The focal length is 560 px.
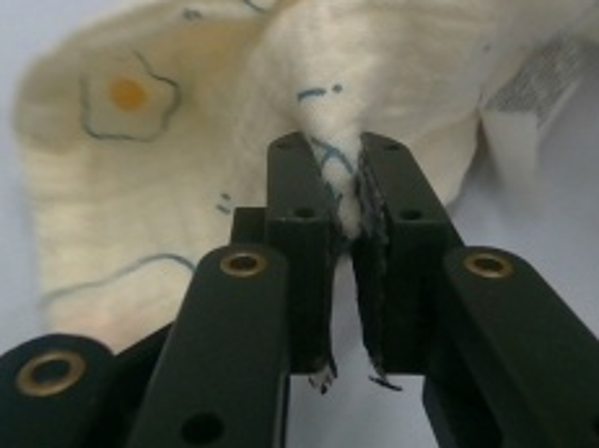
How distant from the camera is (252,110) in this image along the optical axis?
0.378 feet

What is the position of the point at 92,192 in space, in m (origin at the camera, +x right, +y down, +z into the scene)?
(-0.046, -0.007, 0.124)

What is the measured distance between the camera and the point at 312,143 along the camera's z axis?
0.338 ft

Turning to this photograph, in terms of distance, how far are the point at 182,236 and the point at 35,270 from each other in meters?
0.032

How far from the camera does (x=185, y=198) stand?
125 millimetres

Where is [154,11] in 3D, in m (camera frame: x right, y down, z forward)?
(-0.028, -0.042, 0.107)

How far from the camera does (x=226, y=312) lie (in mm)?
66

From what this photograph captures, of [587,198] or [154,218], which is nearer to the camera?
[154,218]

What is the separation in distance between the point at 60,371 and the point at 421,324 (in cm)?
4.8

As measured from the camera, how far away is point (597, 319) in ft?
0.459

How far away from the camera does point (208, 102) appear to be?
0.125 metres

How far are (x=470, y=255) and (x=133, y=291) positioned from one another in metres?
0.069

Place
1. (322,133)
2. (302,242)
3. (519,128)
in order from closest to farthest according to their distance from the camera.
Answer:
(302,242)
(322,133)
(519,128)

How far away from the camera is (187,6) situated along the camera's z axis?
0.106 metres

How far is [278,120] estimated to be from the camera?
0.112 m

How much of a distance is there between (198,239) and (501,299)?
0.069 m

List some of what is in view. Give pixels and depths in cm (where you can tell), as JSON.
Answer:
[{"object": "small white care label", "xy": [540, 81]}, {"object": "fabric", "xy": [356, 40], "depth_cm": 10.4}]

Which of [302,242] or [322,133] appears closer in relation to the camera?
[302,242]
